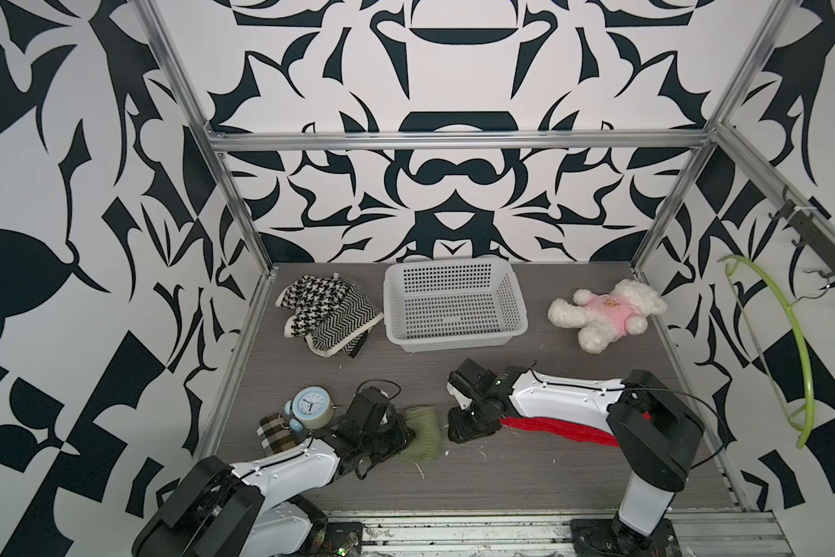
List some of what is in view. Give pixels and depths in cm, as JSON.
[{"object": "black white houndstooth scarf", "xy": [331, 313], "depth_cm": 96.7}, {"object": "white plastic basket", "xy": [431, 303], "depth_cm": 112.0}, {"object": "white teddy bear pink shirt", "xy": [601, 318], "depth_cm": 100.6}, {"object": "green clothes hanger", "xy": [792, 418], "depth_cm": 68.6}]
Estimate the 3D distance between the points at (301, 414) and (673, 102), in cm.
109.5
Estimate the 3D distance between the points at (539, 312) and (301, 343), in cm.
62.2
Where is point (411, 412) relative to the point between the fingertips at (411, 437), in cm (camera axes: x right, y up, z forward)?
0.0, 6.1, -1.9
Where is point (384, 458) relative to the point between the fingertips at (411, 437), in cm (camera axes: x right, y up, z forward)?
-4.9, -1.2, -8.7
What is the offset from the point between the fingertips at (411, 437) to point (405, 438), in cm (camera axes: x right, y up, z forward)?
-0.6, 3.4, -10.5
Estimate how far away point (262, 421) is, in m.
0.871
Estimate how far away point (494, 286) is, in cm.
112.3
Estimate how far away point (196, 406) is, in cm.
92.8
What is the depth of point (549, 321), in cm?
102.4
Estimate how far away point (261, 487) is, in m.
0.469
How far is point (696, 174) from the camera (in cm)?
99.8
